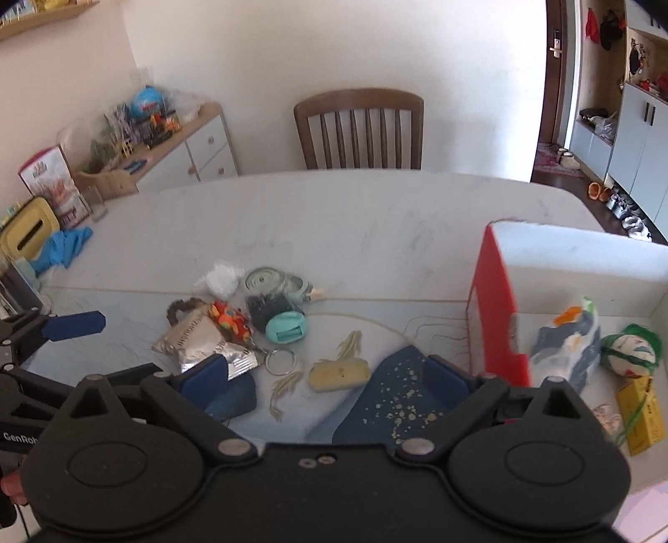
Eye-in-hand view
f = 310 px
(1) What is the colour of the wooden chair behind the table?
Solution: Greyish brown
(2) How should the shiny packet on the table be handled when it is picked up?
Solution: It should be gripped gently, so that the packaging is not torn or crushed.
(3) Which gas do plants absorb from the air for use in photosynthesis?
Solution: Plants absorb carbon dioxide from the air for use in photosynthesis.
(4) the red box at 495,309 vs the spot at 234,150, which is further away
Answer in a sentence.
Solution: Checking the red box at 495,309 against the spot at 234,150, the farther from the camera turns out to be the spot at 234,150.
(5) Find the difference in distance from the camera, the spot at 432,66 versus the spot at 389,281. (in cm) Answer in a sentence.
Solution: In this image, the spot at 432,66 is behind the spot at 389,281 by roughly 51.0 centimeters.
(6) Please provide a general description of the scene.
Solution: The photo shows a pale table in a room, with an assortment of small items gathered near its centre and an open box of objects on the right. Dark gripper equipment occupies the foreground, while a chair stands at the far side of the table. Drawers and a cluttered surface are on the left, and shoes and cabinets are visible near a doorway on the right.
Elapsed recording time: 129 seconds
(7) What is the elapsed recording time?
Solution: The elapsed recording time is 129 seconds.
